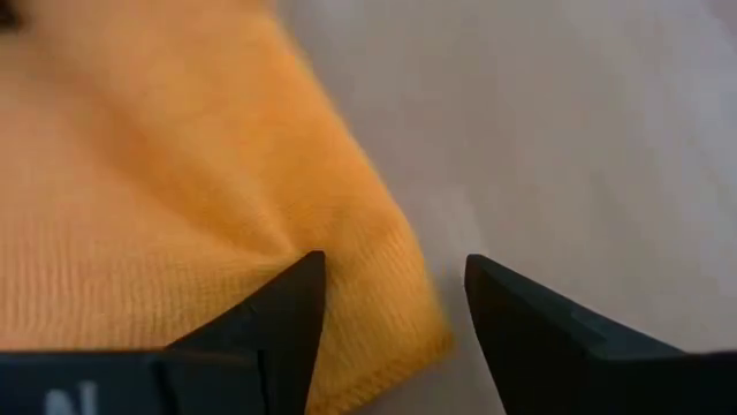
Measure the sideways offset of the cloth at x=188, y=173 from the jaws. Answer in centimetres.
6.8 left
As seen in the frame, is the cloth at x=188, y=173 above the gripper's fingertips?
yes
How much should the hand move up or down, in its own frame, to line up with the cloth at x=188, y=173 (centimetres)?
2.5 up
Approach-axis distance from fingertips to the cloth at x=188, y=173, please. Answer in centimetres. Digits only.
1.7
